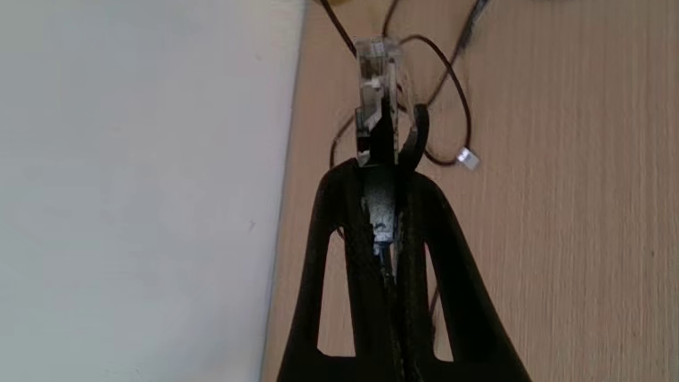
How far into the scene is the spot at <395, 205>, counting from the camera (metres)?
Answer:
0.114
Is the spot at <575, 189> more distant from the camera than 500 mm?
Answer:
no
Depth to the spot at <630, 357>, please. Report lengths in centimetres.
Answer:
34.8
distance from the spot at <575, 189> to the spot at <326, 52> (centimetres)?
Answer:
30.5
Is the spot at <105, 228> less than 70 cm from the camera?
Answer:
yes
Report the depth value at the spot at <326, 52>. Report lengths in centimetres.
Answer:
60.4
